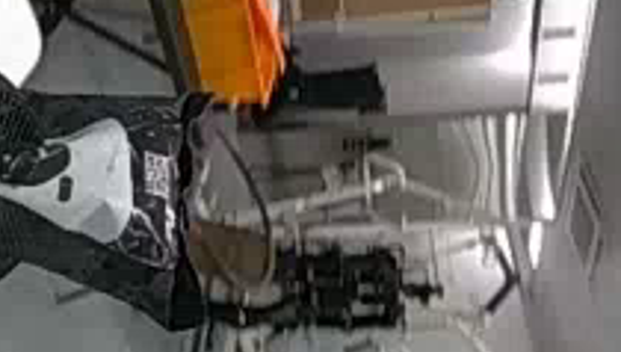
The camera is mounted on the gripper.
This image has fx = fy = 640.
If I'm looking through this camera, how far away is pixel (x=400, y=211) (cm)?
510 cm, roughly.
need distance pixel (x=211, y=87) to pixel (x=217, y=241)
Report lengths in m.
Around 0.83 m, point to point.
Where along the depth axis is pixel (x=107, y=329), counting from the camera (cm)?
Roughly 265 cm.
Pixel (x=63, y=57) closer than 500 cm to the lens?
yes
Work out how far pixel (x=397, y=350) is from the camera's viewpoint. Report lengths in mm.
5054 mm.
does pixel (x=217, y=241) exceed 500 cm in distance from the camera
no
